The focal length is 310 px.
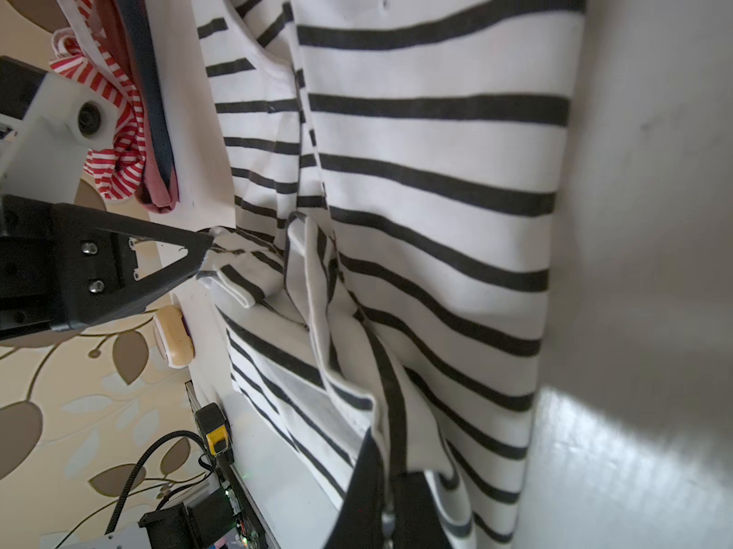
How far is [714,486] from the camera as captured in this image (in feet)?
0.217

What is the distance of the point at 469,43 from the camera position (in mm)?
63

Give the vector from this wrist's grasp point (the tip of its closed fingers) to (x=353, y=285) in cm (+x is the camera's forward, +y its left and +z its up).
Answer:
(3.7, 1.0, 4.5)

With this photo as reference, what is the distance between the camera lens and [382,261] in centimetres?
11.5

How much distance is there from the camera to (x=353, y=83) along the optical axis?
8.9 cm

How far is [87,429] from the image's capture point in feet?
2.207

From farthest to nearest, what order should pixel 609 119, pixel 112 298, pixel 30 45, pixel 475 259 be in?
pixel 30 45 > pixel 112 298 > pixel 475 259 > pixel 609 119

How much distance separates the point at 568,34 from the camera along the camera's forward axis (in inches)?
2.04

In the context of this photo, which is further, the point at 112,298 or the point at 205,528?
the point at 205,528

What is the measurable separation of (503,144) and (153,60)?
366 millimetres

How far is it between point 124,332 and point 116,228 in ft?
1.914

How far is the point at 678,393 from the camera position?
6.6cm

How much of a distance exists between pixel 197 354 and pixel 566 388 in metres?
0.587

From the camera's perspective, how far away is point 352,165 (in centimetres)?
10.3

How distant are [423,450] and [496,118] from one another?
0.080m

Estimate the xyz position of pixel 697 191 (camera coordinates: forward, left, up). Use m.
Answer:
(0.054, -0.062, 0.014)

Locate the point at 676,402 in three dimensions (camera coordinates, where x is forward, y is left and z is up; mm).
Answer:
(67, -71, -27)

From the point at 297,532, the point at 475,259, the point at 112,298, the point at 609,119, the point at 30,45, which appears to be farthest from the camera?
the point at 30,45

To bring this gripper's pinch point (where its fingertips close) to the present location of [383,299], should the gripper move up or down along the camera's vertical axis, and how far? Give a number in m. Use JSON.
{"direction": "up", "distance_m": 0.040}

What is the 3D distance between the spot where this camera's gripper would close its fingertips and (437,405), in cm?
2.9

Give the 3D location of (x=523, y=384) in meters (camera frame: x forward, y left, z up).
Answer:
(0.086, -0.045, -0.029)

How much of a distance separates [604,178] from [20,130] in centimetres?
32.4

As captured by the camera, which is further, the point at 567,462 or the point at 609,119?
the point at 567,462

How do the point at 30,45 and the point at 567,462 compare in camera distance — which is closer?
the point at 567,462

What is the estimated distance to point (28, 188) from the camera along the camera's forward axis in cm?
21.9

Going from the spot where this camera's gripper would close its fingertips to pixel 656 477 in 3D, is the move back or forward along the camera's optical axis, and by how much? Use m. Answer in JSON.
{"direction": "back", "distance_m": 0.022}

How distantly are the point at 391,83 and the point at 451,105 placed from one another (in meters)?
0.020
